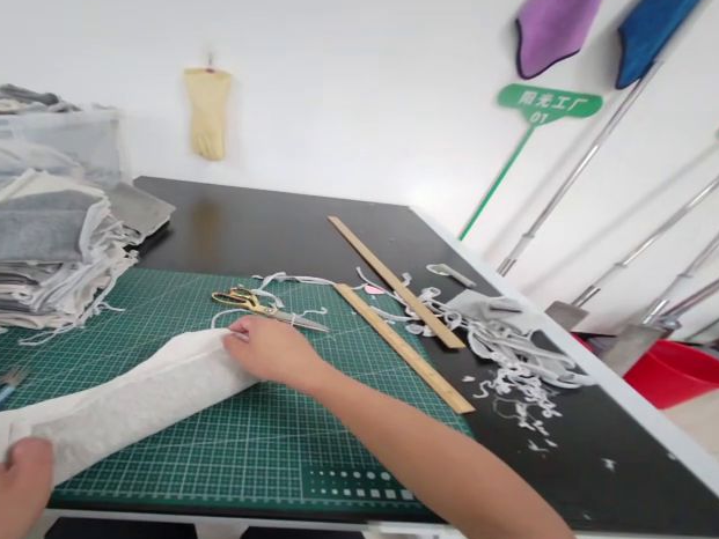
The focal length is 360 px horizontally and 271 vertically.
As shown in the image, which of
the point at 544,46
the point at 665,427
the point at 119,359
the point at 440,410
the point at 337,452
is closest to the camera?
the point at 337,452

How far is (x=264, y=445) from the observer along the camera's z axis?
308 millimetres

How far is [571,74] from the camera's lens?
1.248 m

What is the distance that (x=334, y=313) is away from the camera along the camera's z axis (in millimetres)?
573

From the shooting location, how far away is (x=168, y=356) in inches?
13.13

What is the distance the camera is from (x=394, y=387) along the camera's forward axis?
439 millimetres

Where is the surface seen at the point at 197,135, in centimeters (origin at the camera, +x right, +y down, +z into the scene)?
(-51.1, -55.9, 110.6)

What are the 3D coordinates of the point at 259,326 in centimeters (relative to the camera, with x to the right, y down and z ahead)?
(-9.9, 7.4, 33.5)

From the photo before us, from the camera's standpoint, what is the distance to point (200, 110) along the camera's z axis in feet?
3.518

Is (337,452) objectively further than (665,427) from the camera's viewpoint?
No

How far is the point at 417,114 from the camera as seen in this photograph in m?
1.298

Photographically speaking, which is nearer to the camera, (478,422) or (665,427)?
(478,422)

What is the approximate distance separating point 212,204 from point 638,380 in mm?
2070

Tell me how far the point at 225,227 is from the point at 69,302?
82.4 centimetres

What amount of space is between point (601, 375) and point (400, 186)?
1.060 metres

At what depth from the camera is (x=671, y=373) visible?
184.1 centimetres

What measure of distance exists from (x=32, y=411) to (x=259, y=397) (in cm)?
21.3

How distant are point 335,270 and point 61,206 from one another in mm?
751

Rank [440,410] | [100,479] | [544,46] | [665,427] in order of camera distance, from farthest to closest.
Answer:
[544,46], [665,427], [440,410], [100,479]

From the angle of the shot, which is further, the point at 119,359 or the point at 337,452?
the point at 119,359

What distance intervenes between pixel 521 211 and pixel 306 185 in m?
0.811

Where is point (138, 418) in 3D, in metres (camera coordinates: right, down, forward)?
(-0.186, 0.168, 0.254)

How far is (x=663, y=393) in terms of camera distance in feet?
6.089
